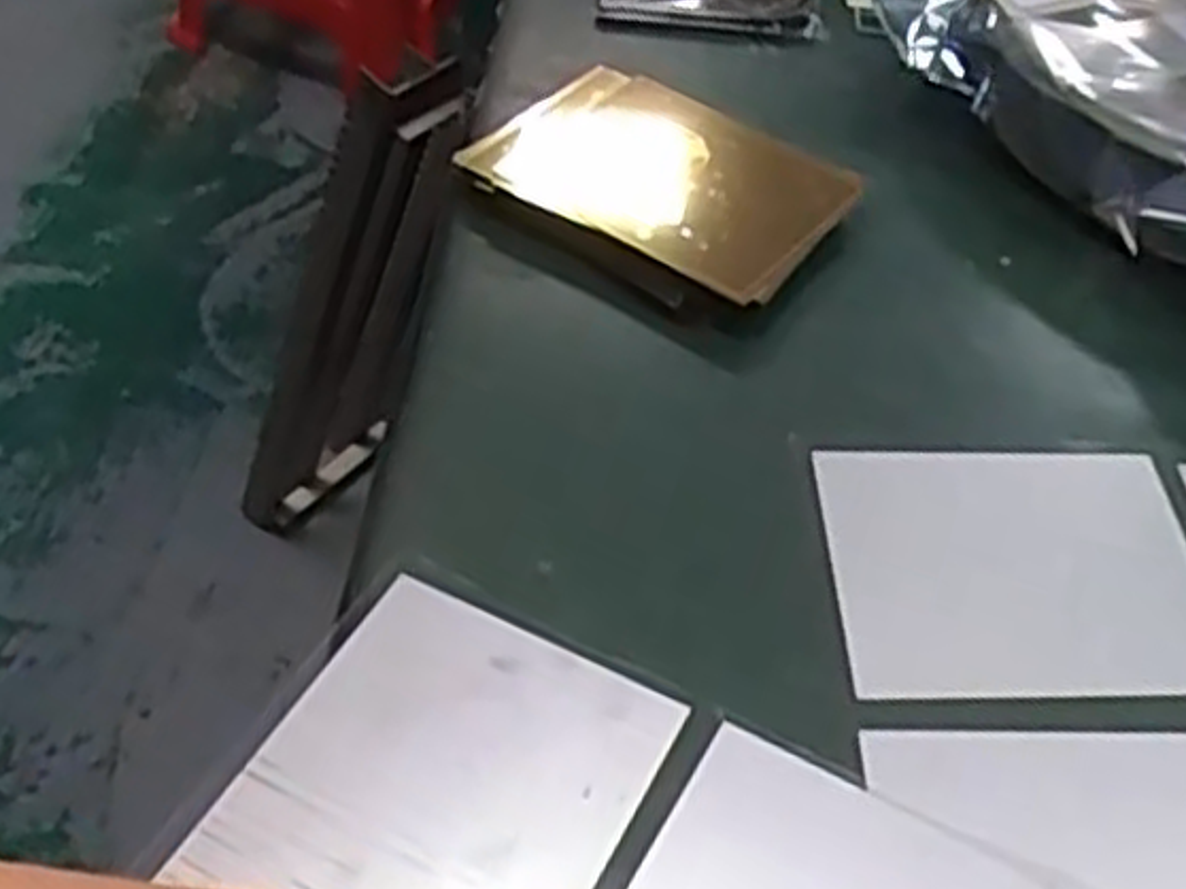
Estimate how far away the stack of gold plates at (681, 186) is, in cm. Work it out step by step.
Endpoints: (455, 154), (861, 188)
Actual span ≈ 13.7 cm
Apparent span = √((861 − 455)² + (188 − 154)²) = 407 px
Focal length ≈ 1390 px
Depth = focal length × actual span ÷ apparent span = 1390 × 13.7 ÷ 407 = 46.8 cm
